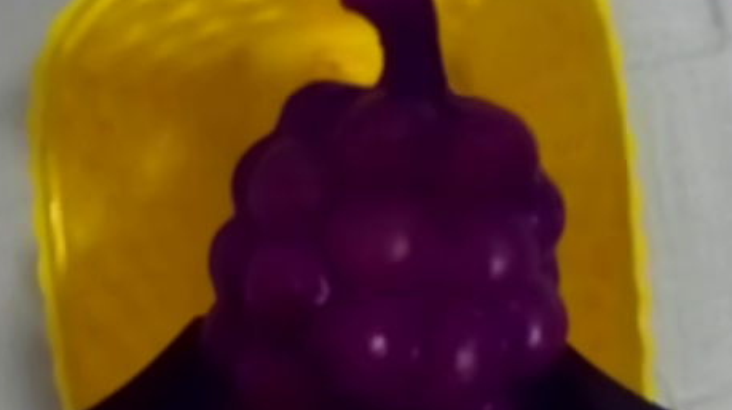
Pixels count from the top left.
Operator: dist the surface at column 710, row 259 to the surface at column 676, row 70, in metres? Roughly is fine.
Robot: 0.10 m
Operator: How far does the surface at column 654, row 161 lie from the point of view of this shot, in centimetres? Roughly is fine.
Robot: 28 cm
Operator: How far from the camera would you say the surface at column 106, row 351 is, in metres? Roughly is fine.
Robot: 0.21 m
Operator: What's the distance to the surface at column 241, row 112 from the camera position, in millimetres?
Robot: 292 mm
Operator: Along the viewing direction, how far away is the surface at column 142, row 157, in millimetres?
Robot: 251 mm
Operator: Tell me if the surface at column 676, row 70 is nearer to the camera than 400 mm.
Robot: yes
